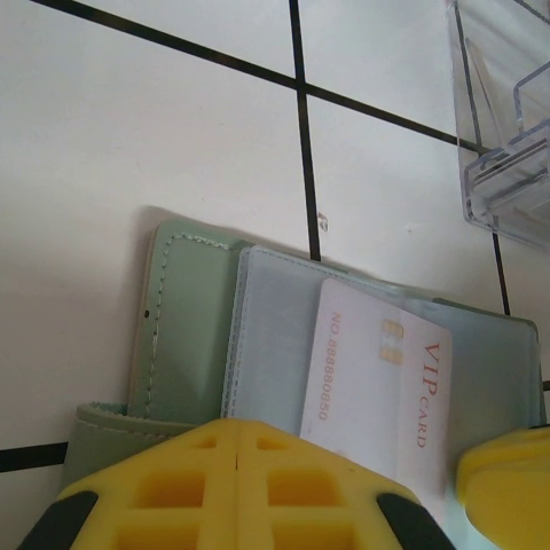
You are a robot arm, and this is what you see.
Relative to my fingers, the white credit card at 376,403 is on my right.
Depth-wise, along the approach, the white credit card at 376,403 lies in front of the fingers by 0.024 m.
